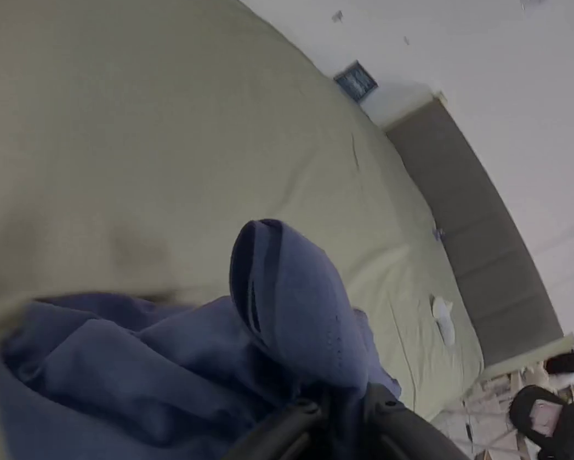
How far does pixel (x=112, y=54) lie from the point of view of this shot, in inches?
12.5 inches.
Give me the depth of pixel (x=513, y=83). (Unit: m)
1.230 metres.
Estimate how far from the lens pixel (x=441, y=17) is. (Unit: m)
0.953 metres.
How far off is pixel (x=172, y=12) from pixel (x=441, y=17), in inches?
40.8 inches.
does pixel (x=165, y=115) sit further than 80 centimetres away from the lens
No.
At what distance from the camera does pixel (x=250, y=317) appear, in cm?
9.0 centimetres.
